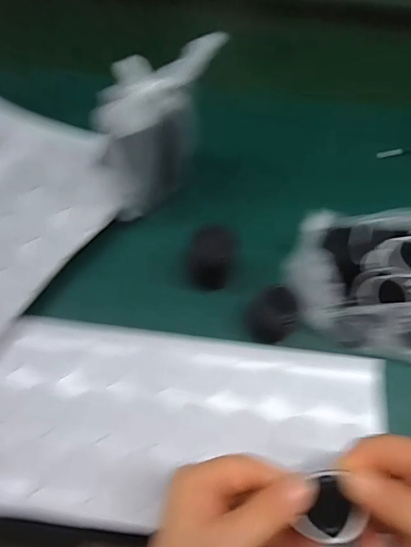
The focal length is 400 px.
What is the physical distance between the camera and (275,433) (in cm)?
30.8

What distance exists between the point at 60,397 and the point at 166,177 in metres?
0.20

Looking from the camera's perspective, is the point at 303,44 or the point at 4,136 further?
the point at 303,44

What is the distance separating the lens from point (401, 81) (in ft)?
2.27

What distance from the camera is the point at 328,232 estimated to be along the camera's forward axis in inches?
13.66

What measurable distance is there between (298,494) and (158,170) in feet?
0.86

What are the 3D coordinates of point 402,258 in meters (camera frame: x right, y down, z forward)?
(0.166, -0.013, 0.337)

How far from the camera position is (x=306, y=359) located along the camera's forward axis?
0.34 meters

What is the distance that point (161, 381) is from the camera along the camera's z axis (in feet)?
1.09

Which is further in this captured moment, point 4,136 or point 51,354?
point 4,136

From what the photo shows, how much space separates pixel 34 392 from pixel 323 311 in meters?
0.24

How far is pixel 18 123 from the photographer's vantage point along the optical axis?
424mm

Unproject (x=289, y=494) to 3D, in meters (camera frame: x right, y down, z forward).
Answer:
(0.047, 0.124, 0.225)

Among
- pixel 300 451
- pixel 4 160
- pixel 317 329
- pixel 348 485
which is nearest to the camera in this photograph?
pixel 348 485

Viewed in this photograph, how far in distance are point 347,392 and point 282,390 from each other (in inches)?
2.02

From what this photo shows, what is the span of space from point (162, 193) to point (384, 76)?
21.78 inches

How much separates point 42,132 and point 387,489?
0.43 metres

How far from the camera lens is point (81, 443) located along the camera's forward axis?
12.08 inches

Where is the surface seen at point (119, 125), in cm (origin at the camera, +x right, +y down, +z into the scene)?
(-6.6, -11.3, 30.5)

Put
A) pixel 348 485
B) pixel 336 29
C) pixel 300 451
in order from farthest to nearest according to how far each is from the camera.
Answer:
pixel 336 29, pixel 300 451, pixel 348 485

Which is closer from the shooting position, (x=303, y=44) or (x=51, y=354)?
(x=51, y=354)

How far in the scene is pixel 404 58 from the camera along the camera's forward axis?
677mm

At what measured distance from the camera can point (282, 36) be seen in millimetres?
716
